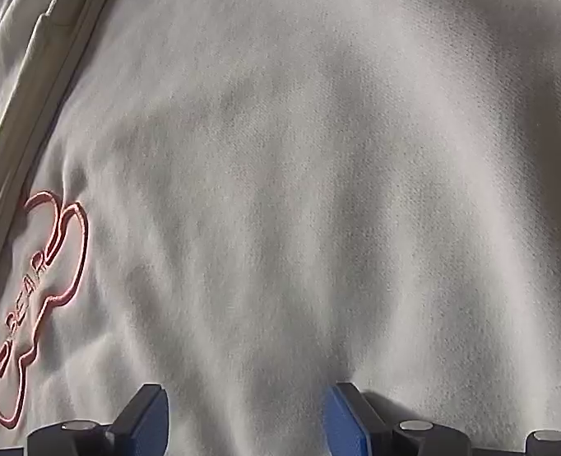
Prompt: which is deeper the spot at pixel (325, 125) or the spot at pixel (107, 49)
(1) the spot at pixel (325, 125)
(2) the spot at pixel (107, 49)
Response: (2)

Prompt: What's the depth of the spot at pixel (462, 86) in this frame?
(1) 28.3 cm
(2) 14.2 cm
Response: (2)

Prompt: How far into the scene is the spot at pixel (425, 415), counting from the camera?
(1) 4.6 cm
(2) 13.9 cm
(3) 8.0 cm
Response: (2)

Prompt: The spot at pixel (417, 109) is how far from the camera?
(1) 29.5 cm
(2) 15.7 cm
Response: (2)

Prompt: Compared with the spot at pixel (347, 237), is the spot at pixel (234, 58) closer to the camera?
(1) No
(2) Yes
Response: (1)

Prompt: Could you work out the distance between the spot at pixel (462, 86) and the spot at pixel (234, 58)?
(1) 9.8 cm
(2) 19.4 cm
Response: (1)

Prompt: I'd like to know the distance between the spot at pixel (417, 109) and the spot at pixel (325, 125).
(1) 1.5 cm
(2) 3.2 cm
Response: (2)

